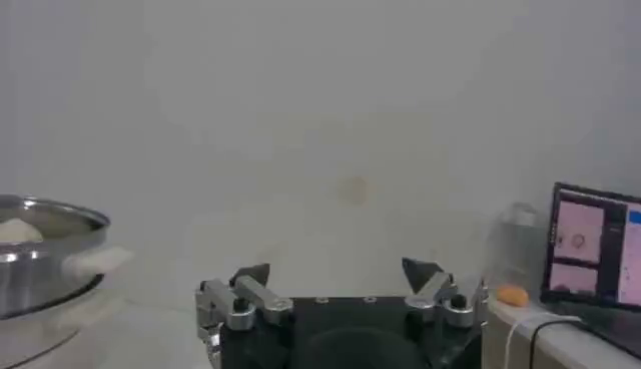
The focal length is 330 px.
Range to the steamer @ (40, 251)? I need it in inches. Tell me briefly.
The estimated depth of the steamer @ (40, 251) from the camera is 12.8in.
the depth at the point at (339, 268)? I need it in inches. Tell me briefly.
From the lens, the point at (339, 268) is about 28.0in away.
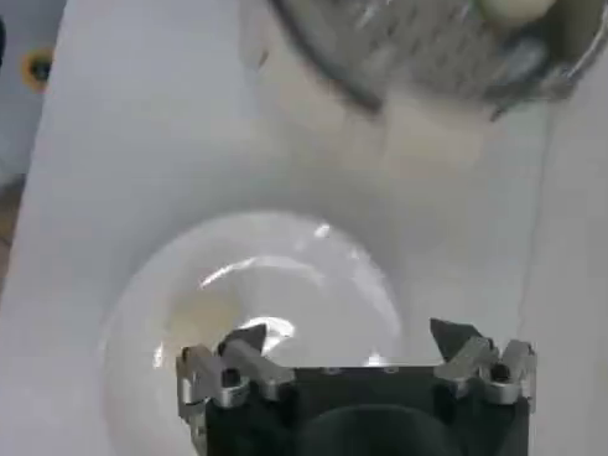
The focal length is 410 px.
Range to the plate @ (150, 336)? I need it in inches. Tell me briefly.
The estimated depth of the plate @ (150, 336) from the camera is 15.7in.
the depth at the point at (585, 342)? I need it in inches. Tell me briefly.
From the lens, the point at (585, 342) is about 17.0in away.
